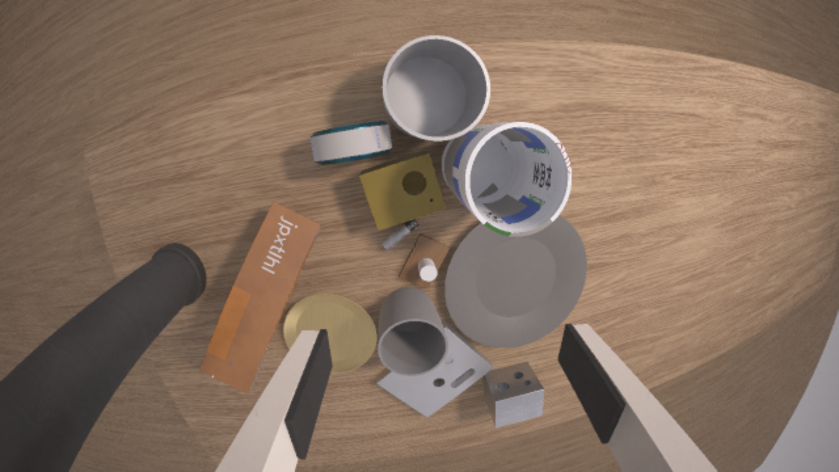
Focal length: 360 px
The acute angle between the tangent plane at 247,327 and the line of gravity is 61 degrees.
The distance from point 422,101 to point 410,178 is 9.5 centimeters.
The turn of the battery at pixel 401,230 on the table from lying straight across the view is 40 degrees.
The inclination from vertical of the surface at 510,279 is 90 degrees.
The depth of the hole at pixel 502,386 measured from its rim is 1.0 centimeters.
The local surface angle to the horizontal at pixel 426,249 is 0 degrees.
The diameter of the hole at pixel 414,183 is 2.6 centimeters.
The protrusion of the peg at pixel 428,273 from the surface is 2.6 centimeters.
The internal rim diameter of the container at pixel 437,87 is 9.7 centimeters.
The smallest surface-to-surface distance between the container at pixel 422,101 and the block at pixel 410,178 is 1.4 centimeters.
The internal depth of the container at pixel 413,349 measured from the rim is 9.0 centimeters.
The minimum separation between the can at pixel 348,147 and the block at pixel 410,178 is 1.3 centimeters.
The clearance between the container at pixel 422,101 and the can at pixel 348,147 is 0.5 centimeters.
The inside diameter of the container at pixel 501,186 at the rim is 9.2 centimeters.
